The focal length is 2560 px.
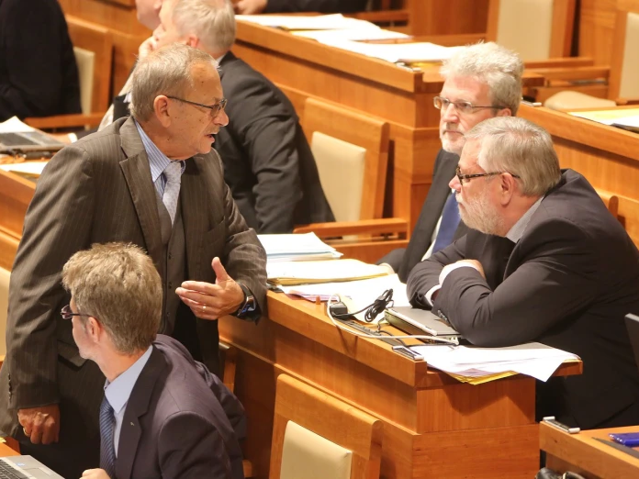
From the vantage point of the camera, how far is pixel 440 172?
7.92 meters

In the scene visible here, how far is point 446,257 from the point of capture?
276 inches

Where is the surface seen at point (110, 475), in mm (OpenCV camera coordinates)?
(-447, 506, 5479)

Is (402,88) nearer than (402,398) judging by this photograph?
No

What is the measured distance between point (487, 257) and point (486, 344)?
0.72 m

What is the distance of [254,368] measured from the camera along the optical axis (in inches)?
273

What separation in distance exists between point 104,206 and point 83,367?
397mm

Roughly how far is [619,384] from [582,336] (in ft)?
0.48

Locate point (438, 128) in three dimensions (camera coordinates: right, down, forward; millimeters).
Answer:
(432, -405, 9298)

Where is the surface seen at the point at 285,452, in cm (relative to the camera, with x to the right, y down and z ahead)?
(-8, 52, 627)

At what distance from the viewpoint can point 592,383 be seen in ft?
19.9

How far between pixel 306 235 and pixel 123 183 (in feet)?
5.36

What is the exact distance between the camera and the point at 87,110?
43.2 feet

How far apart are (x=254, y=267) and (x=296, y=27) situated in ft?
14.3

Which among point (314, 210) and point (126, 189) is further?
point (314, 210)

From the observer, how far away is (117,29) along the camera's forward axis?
13419 mm

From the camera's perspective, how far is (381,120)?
9383 millimetres

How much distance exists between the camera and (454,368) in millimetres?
5649

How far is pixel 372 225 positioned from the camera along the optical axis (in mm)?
9079

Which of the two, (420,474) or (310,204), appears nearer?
(420,474)

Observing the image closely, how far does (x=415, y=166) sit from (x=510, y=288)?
3405 millimetres
